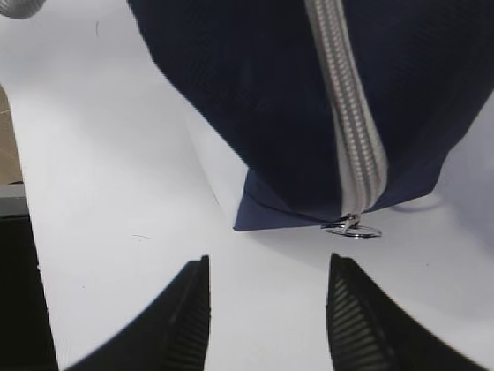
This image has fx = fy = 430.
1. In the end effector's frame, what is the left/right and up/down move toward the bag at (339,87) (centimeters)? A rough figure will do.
right 2, up 5
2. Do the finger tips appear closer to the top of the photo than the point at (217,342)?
yes
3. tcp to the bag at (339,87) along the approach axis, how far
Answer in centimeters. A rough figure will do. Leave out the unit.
2
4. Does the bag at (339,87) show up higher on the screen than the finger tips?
yes
